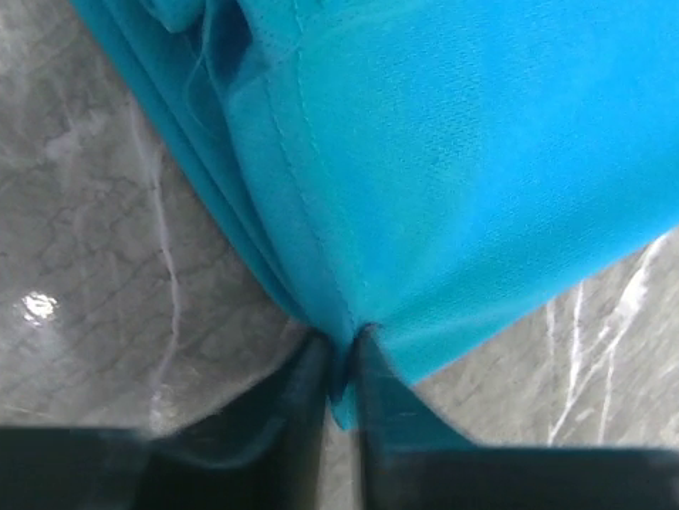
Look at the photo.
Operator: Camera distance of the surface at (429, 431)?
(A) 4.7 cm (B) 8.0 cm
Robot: B
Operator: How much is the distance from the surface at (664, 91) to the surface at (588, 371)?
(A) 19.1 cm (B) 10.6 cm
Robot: B
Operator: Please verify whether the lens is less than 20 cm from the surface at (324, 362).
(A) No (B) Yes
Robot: B
